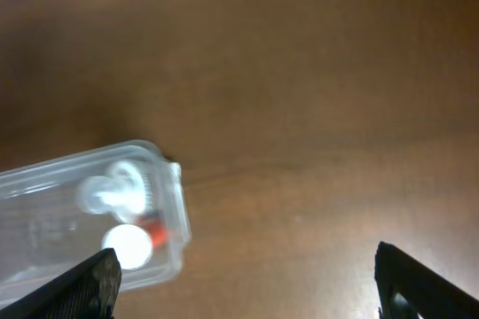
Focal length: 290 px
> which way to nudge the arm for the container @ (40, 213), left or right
left
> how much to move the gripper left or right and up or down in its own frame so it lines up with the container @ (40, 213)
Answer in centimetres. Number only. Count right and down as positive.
-26, 15
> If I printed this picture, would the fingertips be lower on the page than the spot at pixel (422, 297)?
no
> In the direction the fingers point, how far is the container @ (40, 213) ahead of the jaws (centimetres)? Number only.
24
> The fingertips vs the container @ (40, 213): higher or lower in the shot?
lower
